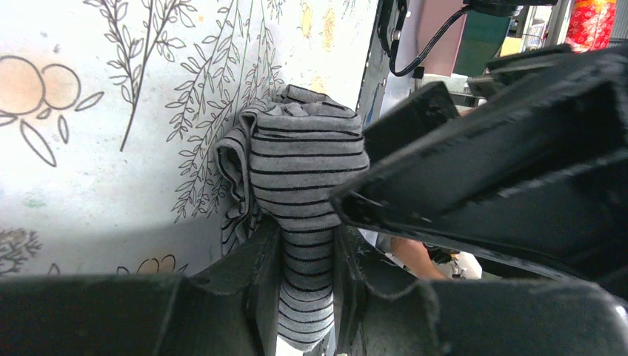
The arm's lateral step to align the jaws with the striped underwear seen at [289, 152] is 7 mm to the left.
